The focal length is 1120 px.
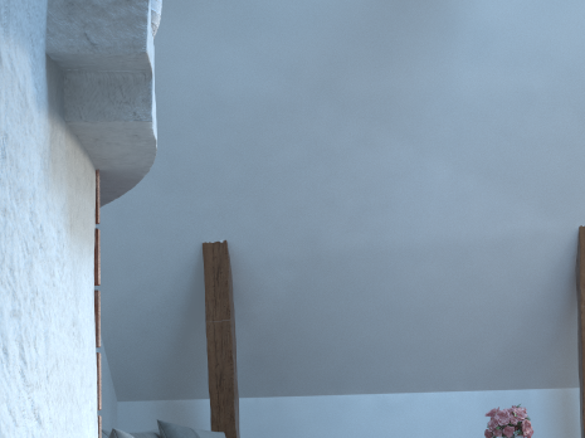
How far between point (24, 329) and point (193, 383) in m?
5.45

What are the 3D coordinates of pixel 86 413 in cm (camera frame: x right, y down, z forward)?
(-43, 41, 233)

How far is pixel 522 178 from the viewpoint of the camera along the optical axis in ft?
20.7

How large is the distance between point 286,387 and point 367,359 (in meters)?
0.58

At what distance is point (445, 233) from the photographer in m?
6.54

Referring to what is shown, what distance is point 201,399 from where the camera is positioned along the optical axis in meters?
7.34

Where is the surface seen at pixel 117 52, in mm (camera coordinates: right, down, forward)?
(-326, -310, 2137)

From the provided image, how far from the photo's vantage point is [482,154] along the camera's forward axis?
627 cm

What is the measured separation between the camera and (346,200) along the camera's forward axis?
21.3 ft

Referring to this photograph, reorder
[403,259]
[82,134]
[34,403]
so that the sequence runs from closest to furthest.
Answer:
[34,403] → [82,134] → [403,259]

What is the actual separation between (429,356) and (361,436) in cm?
70

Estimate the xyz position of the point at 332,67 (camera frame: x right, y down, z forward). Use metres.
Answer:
(0.22, -0.81, 6.08)

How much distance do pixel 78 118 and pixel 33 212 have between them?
29cm

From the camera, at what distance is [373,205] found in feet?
21.3

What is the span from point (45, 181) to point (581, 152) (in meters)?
4.63

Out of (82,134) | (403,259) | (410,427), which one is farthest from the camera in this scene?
(410,427)

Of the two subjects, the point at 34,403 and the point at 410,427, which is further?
the point at 410,427

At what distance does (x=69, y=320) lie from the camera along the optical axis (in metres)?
2.17

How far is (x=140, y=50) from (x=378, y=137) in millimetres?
4202

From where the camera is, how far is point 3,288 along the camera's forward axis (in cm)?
186

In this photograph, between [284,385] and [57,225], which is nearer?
[57,225]

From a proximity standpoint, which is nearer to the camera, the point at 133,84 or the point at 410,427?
the point at 133,84

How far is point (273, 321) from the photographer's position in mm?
6969
